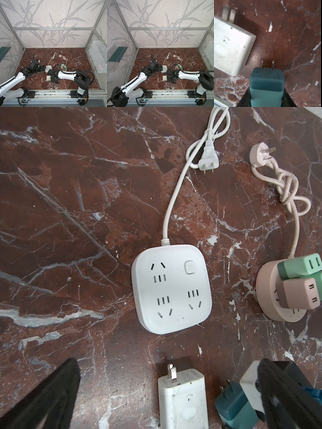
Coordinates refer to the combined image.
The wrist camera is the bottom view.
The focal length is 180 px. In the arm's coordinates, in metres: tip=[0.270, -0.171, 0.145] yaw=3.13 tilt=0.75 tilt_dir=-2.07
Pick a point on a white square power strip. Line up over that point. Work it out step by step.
White square power strip: at (170, 288)
Going straight down, the gripper lands at: (122, 332)
Gap right in the picture ≈ 0.050 m
Gap up in the picture ≈ 0.050 m
Picture right, in the arm's axes = (cos(yaw), sin(yaw)) = (cos(3.13), sin(3.13)) = (-1.000, 0.012)
Picture up, in the arm's axes = (-sin(yaw), cos(yaw)) = (-0.012, -1.000)
Move = gap right × picture right + gap up × picture up = 0.050 × (-1.000, 0.012) + 0.050 × (-0.012, -1.000) = (-0.051, -0.049) m
New position = tip + move = (0.270, -0.171) + (-0.051, -0.049) = (0.219, -0.220) m
Length of the move = √((-0.051)² + (-0.049)²) = 0.071 m
Lined up to begin with (within 0.02 m)? 0.071 ≥ 0.02, so no
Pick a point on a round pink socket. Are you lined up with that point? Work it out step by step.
Round pink socket: at (274, 299)
Going straight down, the gripper lands at: (122, 332)
Gap right in the picture ≈ 0.231 m
Gap up in the picture ≈ 0.038 m
Picture right, in the arm's axes = (cos(yaw), sin(yaw)) = (cos(3.13), sin(3.13)) = (-1.000, 0.012)
Picture up, in the arm's axes = (-sin(yaw), cos(yaw)) = (-0.012, -1.000)
Move = gap right × picture right + gap up × picture up = 0.231 × (-1.000, 0.012) + 0.038 × (-0.012, -1.000) = (-0.231, -0.035) m
New position = tip + move = (0.270, -0.171) + (-0.231, -0.035) = (0.039, -0.206) m
Length of the move = √((-0.231)² + (-0.035)²) = 0.234 m
Lined up (within 0.02 m)? 0.234 ≥ 0.02, so no
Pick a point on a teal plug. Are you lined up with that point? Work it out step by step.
Teal plug: at (235, 409)
Going straight down, the gripper lands at: (122, 332)
Gap right in the picture ≈ 0.133 m
Gap up in the picture ≈ -0.087 m
Picture right, in the arm's axes = (cos(yaw), sin(yaw)) = (cos(3.13), sin(3.13)) = (-1.000, 0.012)
Picture up, in the arm's axes = (-sin(yaw), cos(yaw)) = (-0.012, -1.000)
Move = gap right × picture right + gap up × picture up = 0.133 × (-1.000, 0.012) + (-0.087) × (-0.012, -1.000) = (-0.132, 0.089) m
New position = tip + move = (0.270, -0.171) + (-0.132, 0.089) = (0.138, -0.082) m
Length of the move = √((-0.132)² + 0.089²) = 0.159 m
Lined up (within 0.02 m)? 0.159 ≥ 0.02, so no
